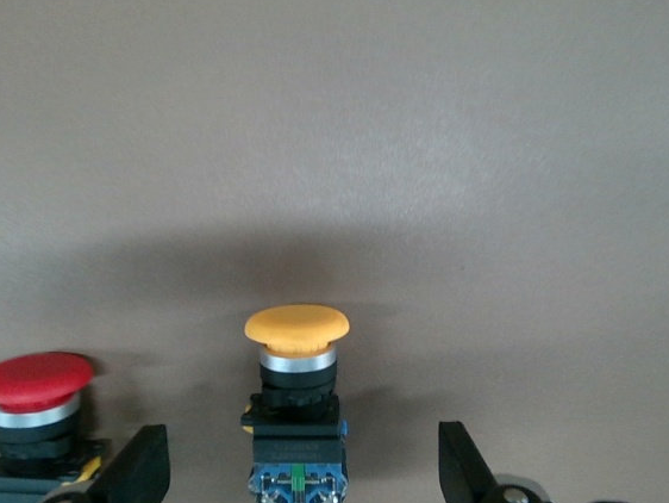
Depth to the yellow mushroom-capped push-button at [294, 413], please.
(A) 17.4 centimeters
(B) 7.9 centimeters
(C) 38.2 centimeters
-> A
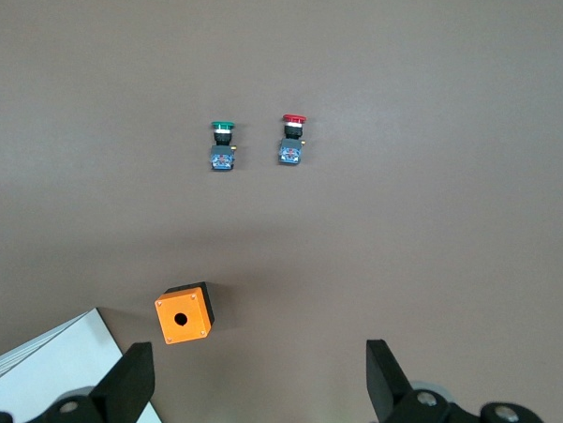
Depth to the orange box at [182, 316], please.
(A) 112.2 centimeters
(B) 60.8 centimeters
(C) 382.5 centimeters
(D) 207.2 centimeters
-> B
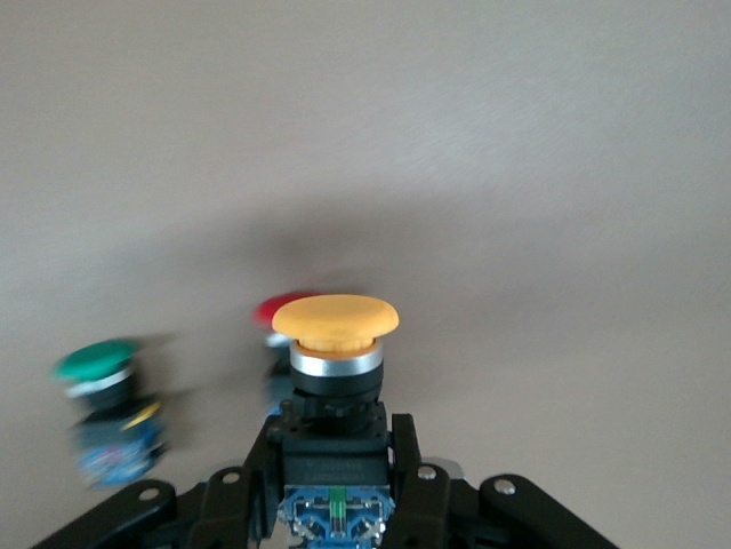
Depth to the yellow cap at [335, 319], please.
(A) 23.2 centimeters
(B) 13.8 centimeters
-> B
